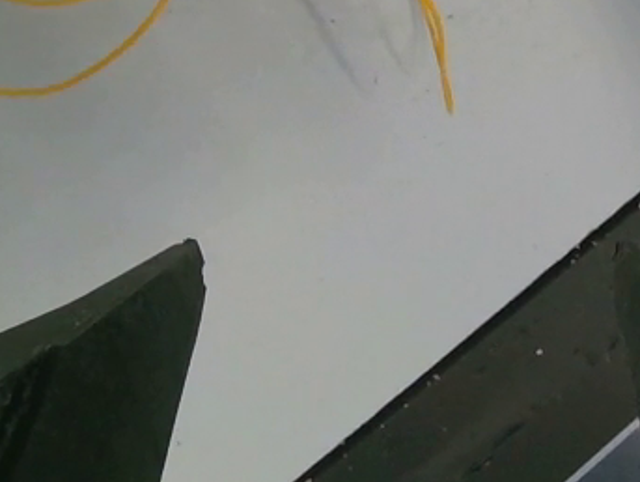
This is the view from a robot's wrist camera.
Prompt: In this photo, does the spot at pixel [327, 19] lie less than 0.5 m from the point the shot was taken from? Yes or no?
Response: yes

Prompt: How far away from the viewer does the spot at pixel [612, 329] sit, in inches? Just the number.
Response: 14.8

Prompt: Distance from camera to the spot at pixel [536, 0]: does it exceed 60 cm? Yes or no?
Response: no

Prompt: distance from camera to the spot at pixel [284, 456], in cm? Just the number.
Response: 35.0

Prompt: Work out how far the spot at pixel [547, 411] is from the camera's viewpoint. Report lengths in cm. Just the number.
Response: 38.5

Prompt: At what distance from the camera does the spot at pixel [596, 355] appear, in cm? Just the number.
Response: 38.0

